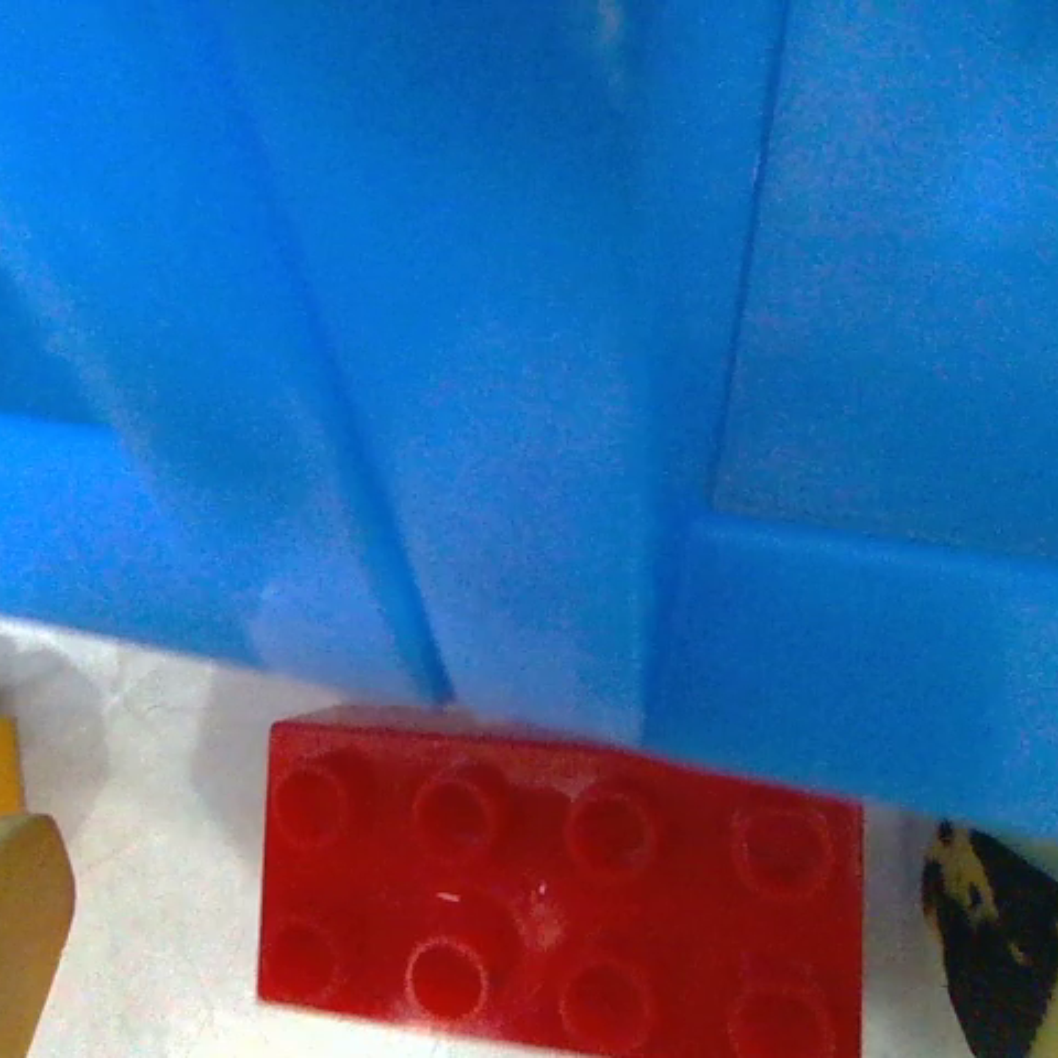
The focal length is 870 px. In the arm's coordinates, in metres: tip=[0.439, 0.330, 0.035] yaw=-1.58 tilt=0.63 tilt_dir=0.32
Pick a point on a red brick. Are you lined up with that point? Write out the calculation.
Red brick: pixel (558, 884)
Where the gripper would land if lowered vertically: (495, 858)
Offset right in the picture ≈ 0.007 m
Offset up in the picture ≈ -0.001 m
Picture right, in the arm's axes = (cos(yaw), sin(yaw)) = (cos(-1.58), sin(-1.58)) = (-0.009, -1.000)
Picture up, in the arm's axes = (-sin(yaw), cos(yaw)) = (1.000, -0.009)
Move = offset right · picture right + offset up · picture up = 0.007 · (-0.009, -1.000) + (-0.001) · (1.000, -0.009) = (-0.001, -0.007) m
New position = tip + move = (0.439, 0.330) + (-0.001, -0.007) = (0.438, 0.323) m
Length of the move = √((-0.001)² + (-0.007)²) = 0.007 m
Lined up (within 0.02 m)? 0.007 < 0.02, so yes
